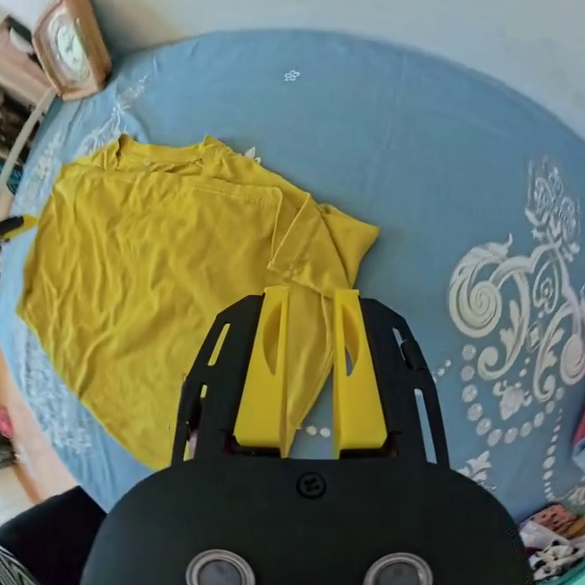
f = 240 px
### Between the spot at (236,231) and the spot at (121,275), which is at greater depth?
spot at (121,275)

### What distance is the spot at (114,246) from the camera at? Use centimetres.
34

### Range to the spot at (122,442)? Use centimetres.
31

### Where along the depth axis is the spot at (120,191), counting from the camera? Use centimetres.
34

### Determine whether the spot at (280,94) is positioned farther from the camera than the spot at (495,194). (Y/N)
Y.

